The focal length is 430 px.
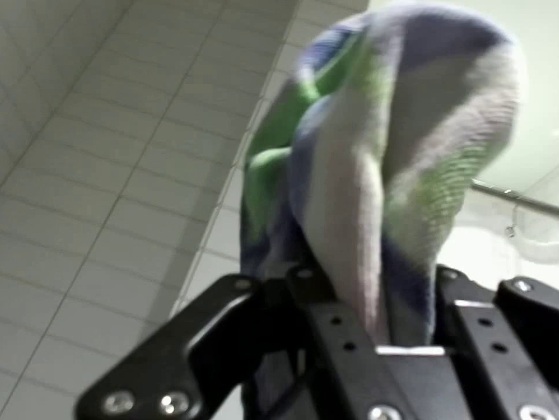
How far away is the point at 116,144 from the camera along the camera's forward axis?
935mm

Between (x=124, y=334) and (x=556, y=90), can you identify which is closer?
(x=556, y=90)

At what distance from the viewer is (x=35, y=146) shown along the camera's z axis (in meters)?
0.91

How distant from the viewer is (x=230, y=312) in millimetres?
106

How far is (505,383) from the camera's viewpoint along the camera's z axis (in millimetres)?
76

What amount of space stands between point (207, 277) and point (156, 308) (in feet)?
0.86

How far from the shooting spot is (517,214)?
75.3 cm

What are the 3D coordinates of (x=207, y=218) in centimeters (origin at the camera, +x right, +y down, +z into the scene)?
(-14.9, 1.7, 88.1)

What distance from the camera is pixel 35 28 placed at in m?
0.82

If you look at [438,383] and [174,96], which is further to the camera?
[174,96]

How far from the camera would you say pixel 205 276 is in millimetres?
577

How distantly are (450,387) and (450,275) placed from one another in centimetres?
4.6

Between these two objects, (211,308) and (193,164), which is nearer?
(211,308)

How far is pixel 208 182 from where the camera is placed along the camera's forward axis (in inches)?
36.27

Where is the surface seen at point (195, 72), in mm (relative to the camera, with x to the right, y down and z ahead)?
(-209, -341, 1059)

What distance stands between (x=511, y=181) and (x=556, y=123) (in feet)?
0.54

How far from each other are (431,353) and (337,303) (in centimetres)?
2.4

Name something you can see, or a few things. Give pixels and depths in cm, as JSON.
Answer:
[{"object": "curtain rod", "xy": [551, 209], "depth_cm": 76.7}]
